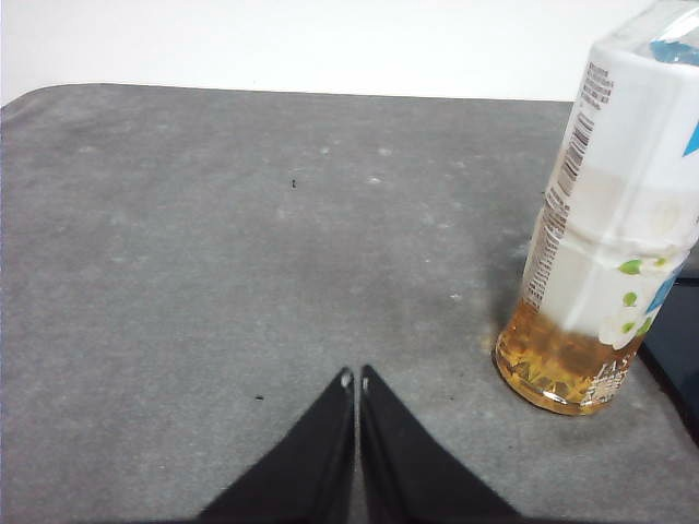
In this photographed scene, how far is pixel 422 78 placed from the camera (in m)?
0.70

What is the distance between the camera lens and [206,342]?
0.29 meters

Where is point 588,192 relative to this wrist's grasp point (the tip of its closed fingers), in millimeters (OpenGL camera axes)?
(91, 58, -76)

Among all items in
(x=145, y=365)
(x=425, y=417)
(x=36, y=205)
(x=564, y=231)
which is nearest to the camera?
(x=564, y=231)

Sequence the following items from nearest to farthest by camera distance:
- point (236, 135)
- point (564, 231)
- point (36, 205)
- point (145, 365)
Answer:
point (564, 231) → point (145, 365) → point (36, 205) → point (236, 135)

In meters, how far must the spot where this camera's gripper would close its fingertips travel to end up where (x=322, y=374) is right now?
0.15

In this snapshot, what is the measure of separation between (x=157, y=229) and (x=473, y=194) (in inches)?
10.83

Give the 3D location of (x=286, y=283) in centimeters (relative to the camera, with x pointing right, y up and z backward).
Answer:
(-4.9, -1.4, -33.9)

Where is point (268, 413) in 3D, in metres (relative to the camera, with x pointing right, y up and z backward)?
(-0.045, -0.076, -0.251)

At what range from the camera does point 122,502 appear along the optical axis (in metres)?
0.21

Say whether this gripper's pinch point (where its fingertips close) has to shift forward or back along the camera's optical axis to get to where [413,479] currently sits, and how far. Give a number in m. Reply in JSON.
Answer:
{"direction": "back", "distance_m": 0.049}

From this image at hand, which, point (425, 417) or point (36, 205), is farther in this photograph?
point (36, 205)

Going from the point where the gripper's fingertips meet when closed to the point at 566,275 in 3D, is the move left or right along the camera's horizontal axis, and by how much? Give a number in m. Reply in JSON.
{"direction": "right", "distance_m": 0.091}

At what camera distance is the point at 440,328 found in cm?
30.8

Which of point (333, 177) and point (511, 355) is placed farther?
point (333, 177)

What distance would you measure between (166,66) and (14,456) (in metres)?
0.59

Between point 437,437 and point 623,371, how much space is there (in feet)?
0.31

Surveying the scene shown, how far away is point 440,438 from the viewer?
24.2 cm

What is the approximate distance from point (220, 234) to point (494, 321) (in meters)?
0.21

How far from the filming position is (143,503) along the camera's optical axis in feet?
0.69

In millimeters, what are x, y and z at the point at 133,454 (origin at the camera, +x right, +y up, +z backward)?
(-103, -88, -229)

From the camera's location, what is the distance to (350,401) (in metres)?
0.10

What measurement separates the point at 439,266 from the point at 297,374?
14.2 centimetres

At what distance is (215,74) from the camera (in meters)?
0.69

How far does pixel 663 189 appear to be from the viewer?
0.18 metres

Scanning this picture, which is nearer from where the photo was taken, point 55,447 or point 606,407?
point 55,447

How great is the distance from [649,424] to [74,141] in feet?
1.84
